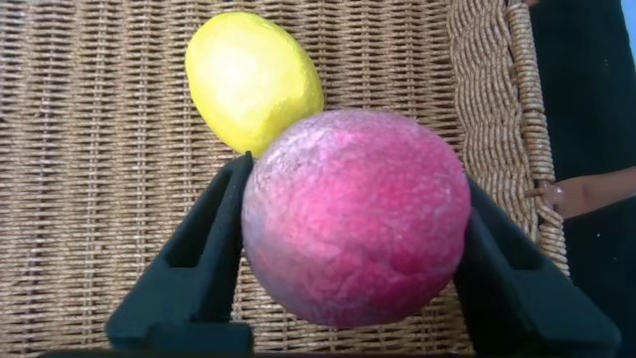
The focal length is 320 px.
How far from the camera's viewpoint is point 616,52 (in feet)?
0.780

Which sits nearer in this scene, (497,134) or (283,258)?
(283,258)

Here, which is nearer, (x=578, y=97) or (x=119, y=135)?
(x=119, y=135)

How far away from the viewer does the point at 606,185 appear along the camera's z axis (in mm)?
131

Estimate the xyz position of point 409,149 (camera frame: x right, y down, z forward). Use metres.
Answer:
(0.025, -0.009, 0.085)

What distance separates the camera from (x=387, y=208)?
77mm

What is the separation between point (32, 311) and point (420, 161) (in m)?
0.227

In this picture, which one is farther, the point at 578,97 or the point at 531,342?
the point at 578,97

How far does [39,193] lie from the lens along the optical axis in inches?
7.56

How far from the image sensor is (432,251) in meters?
0.078

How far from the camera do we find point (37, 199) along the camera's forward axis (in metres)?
0.191

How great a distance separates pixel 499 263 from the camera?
0.252 feet

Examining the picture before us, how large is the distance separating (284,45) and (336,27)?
0.085 meters

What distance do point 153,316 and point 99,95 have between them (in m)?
0.192

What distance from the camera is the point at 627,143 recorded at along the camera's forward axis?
228mm

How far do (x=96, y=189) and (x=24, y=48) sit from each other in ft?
0.337

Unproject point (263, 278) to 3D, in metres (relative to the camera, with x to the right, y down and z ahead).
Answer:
(-0.014, 0.026, 0.086)

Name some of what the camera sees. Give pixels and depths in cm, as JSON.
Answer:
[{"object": "peach", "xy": [356, 217], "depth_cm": 7.6}]
